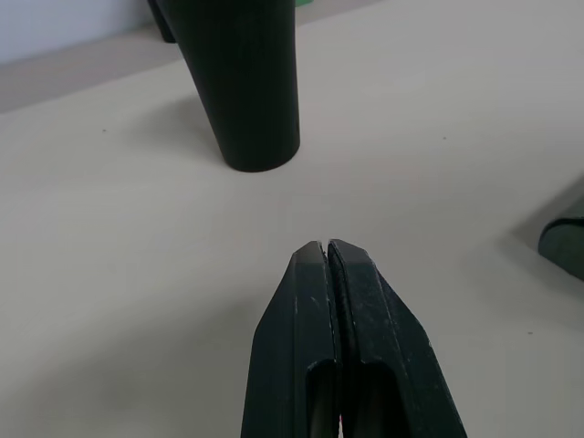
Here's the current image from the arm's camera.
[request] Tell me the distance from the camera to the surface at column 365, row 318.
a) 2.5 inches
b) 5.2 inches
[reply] a
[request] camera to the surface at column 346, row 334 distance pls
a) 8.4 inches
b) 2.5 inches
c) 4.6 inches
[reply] b
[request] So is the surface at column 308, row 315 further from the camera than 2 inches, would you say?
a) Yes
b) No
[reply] a
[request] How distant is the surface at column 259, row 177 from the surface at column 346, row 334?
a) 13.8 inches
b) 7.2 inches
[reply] b
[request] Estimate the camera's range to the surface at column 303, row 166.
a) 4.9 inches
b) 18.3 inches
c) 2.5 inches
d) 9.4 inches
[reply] d
